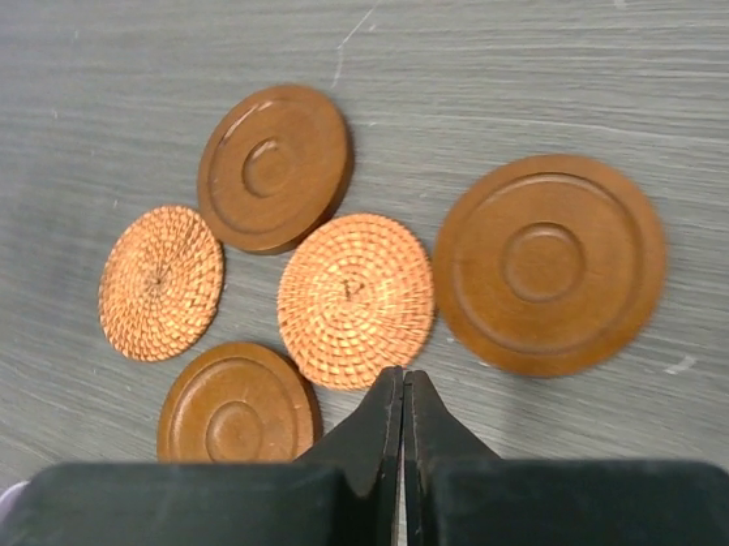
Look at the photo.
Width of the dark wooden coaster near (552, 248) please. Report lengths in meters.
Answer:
I'd estimate 0.107 m.
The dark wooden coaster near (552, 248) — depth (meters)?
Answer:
Around 0.248 m.
